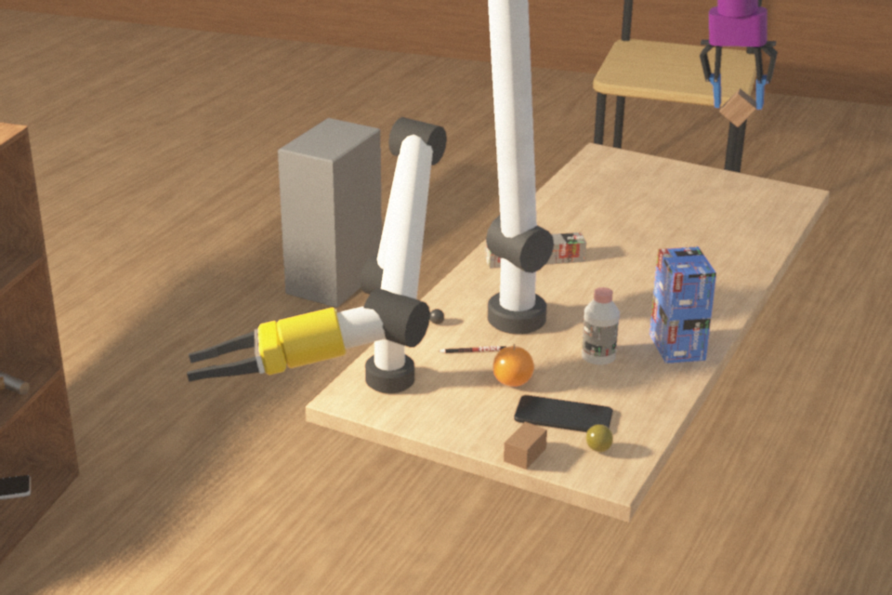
### Please verify whether the lens is less than 5 m from the spot at pixel column 564, row 402. (Y/N)
Y.

### Compute the norm of the vector from the block at column 739, row 108 to the spot at pixel column 689, row 340.
0.52 m.

### Need depth of the spot at pixel column 511, row 74 from the camera.
2.06 m.

### Estimate the distance from the camera to the bottle at column 600, row 328.
2.17 m.

### The spot at pixel column 669, row 400 or the spot at pixel column 849, row 308, farther from camera?
The spot at pixel column 849, row 308.

